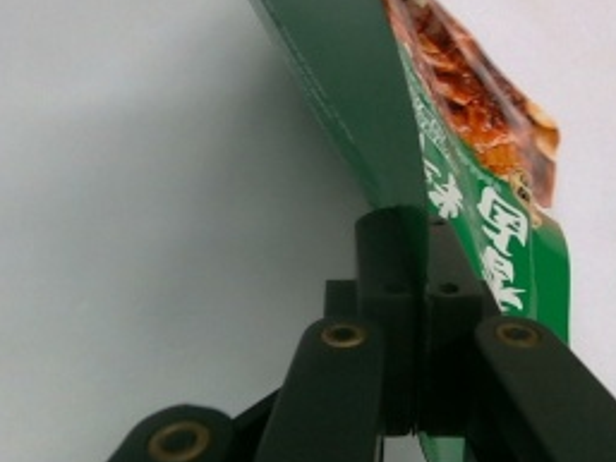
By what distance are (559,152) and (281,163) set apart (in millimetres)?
147

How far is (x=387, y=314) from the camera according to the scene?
0.08m

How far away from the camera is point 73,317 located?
0.16 meters

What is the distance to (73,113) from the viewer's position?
0.18 metres

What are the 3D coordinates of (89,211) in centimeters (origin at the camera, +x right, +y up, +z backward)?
(-7.0, 0.6, -17.3)

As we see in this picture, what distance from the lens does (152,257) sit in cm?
17.5

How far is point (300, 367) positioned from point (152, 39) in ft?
0.55

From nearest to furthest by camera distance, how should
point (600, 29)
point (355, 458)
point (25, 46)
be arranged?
point (355, 458), point (25, 46), point (600, 29)

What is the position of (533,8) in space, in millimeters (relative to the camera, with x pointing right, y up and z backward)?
(126, 125, -279)

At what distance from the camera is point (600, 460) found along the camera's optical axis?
5.0 cm

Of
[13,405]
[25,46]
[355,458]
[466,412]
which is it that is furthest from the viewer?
[25,46]

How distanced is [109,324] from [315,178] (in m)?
0.09

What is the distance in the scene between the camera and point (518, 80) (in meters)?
0.26

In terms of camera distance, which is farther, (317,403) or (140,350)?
(140,350)

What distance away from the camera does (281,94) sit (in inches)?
8.21

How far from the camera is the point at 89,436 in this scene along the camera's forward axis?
15.6cm

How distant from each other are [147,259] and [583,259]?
19.4cm

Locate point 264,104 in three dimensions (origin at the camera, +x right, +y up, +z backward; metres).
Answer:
(-0.017, 0.050, -0.205)

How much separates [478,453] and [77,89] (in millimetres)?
170

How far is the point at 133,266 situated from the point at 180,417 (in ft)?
0.38

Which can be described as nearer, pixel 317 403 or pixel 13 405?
pixel 317 403

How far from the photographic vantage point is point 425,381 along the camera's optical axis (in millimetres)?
81

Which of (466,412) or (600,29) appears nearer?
(466,412)
